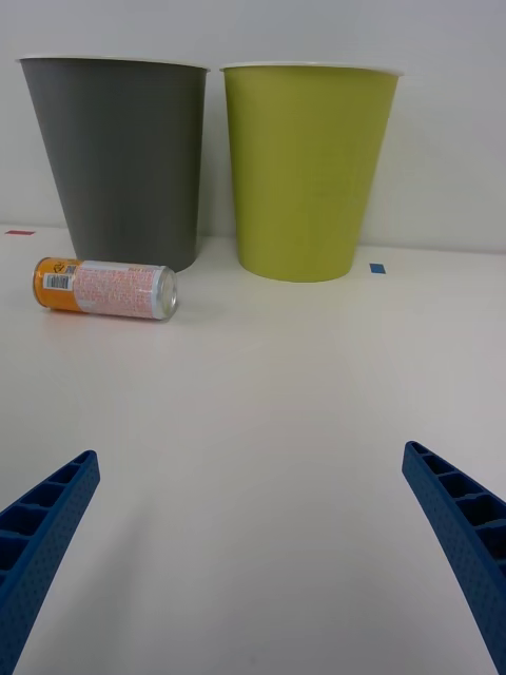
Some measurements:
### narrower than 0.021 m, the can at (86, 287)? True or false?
False.

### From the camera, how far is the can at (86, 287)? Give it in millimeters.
Maybe 396 mm.

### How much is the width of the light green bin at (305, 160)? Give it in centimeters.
About 16.7 cm, judging by the image.

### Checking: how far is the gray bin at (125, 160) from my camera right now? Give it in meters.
It's roughly 0.434 m from the lens.

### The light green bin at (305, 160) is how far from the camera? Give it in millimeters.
Maybe 439 mm.

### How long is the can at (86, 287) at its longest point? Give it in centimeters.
About 13.9 cm.

